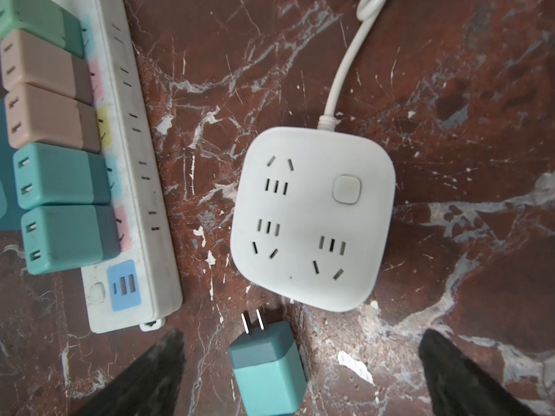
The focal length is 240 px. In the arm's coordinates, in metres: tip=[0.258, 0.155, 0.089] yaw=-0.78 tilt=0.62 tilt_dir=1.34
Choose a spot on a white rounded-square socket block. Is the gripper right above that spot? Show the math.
White rounded-square socket block: pixel (307, 241)
Going straight down, the gripper lands at: (327, 297)
Gap right in the image ≈ -0.013 m
Gap up in the image ≈ 0.031 m
Image right, in the arm's axes = (cos(yaw), sin(yaw)) = (cos(-0.78), sin(-0.78)) = (0.711, -0.703)
Image up, in the arm's axes = (-sin(yaw), cos(yaw)) = (0.703, 0.711)
Move = gap right × image right + gap up × image up = -0.013 × (0.711, -0.703) + 0.031 × (0.703, 0.711) = (0.013, 0.031) m
Goal = tip + move = (0.258, 0.155) + (0.013, 0.031) = (0.271, 0.186) m
Distance to move = √(0.013² + 0.031²) = 0.034 m
Lined up (within 0.02 m)? 0.034 ≥ 0.02, so no
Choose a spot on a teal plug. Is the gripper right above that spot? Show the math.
Teal plug: pixel (263, 352)
Going straight down, the gripper lands at: (327, 297)
Gap right in the image ≈ -0.044 m
Gap up in the image ≈ -0.038 m
Image right, in the arm's axes = (cos(yaw), sin(yaw)) = (cos(-0.78), sin(-0.78)) = (0.711, -0.703)
Image up, in the arm's axes = (-sin(yaw), cos(yaw)) = (0.703, 0.711)
Move = gap right × image right + gap up × image up = -0.044 × (0.711, -0.703) + (-0.038) × (0.703, 0.711) = (-0.058, 0.004) m
Goal = tip + move = (0.258, 0.155) + (-0.058, 0.004) = (0.200, 0.159) m
Distance to move = √((-0.058)² + 0.004²) = 0.058 m
Lined up (within 0.02 m)? 0.058 ≥ 0.02, so no
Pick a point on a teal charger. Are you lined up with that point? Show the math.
Teal charger: pixel (69, 235)
Going straight down, the gripper lands at: (327, 297)
Gap right in the image ≈ -0.175 m
Gap up in the image ≈ 0.033 m
Image right, in the arm's axes = (cos(yaw), sin(yaw)) = (cos(-0.78), sin(-0.78)) = (0.711, -0.703)
Image up, in the arm's axes = (-sin(yaw), cos(yaw)) = (0.703, 0.711)
Move = gap right × image right + gap up × image up = -0.175 × (0.711, -0.703) + 0.033 × (0.703, 0.711) = (-0.101, 0.146) m
Goal = tip + move = (0.258, 0.155) + (-0.101, 0.146) = (0.157, 0.301) m
Distance to move = √((-0.101)² + 0.146²) = 0.178 m
Lined up (within 0.02 m)? 0.178 ≥ 0.02, so no
